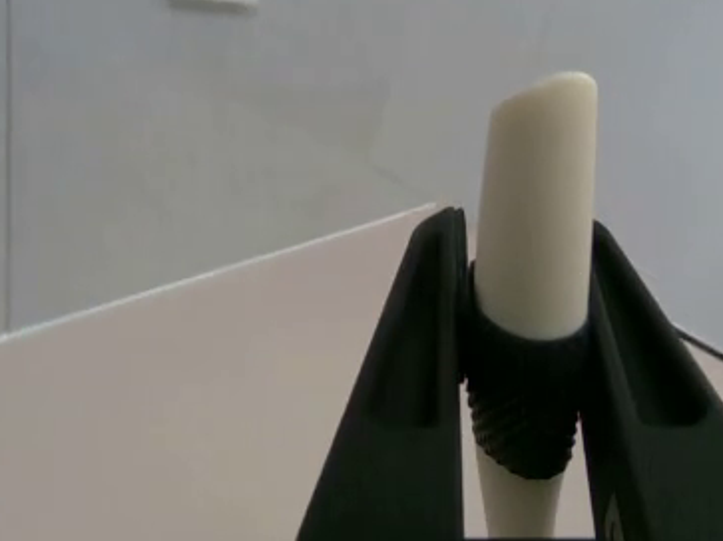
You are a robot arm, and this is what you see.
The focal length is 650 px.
What's the distance to point [315, 195] from the camera position?
A: 20.7 cm
B: 76.7 cm
C: 39.8 cm
D: 10.7 cm
=> B
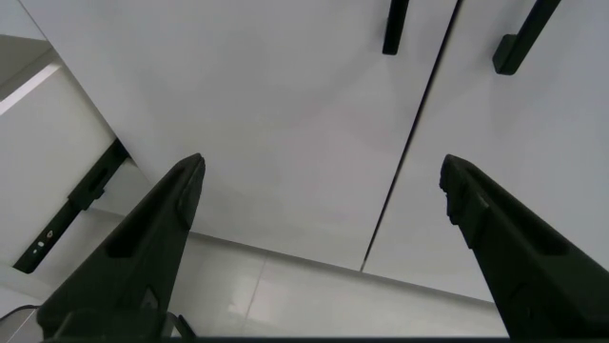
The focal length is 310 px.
What's the distance to point [324, 254] from the camera position?
A: 25.0 cm
B: 37.6 cm
C: 16.7 cm
D: 56.5 cm
=> D
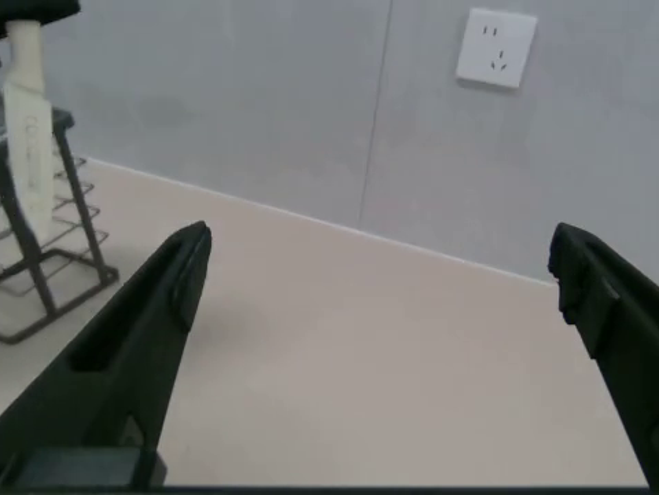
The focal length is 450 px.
What's the distance to point [173, 217] from the camera position?
A: 70.5 cm
B: 147.1 cm
=> A
